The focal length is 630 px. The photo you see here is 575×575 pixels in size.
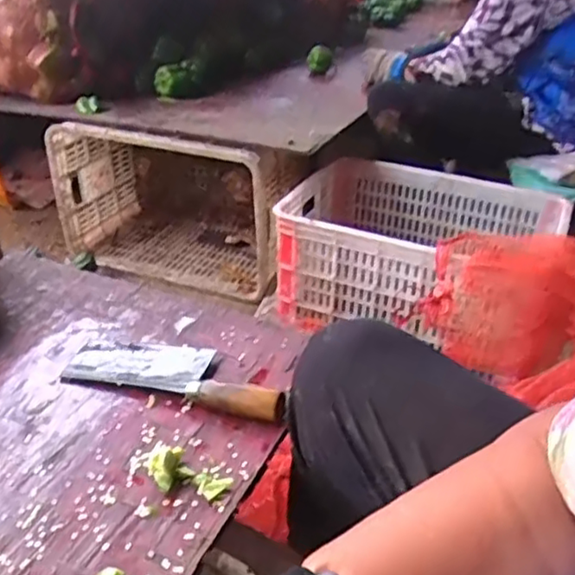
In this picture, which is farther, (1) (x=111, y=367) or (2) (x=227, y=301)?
(2) (x=227, y=301)

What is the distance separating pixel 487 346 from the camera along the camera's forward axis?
3.598 ft

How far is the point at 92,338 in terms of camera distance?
73.8 centimetres

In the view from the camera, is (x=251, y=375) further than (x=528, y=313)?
No

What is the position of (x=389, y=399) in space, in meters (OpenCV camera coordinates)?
(0.080, 0.088, 0.494)

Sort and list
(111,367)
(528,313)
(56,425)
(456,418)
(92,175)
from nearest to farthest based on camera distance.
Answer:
1. (456,418)
2. (56,425)
3. (111,367)
4. (528,313)
5. (92,175)

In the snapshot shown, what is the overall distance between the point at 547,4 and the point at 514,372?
888 millimetres

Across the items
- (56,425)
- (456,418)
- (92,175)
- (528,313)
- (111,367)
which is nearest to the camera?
(456,418)

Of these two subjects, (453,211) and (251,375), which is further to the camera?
(453,211)

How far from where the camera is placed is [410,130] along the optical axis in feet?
4.72

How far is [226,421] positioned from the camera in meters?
0.62

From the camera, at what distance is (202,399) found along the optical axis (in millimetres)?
628

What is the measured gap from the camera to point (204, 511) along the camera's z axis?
1.727 ft

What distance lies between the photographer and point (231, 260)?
1.53 meters

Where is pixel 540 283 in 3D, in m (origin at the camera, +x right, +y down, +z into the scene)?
(0.404, -0.007, 1.003)

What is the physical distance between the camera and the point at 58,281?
830 mm

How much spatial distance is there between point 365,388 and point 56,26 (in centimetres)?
124.4

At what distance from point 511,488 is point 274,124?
1175mm

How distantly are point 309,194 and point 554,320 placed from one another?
1.832 ft

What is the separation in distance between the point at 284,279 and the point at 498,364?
1.395 feet

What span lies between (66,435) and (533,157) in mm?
1185

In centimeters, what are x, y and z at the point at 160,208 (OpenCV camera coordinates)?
(-36.0, -22.3, 179.7)

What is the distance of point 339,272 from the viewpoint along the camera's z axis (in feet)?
3.85
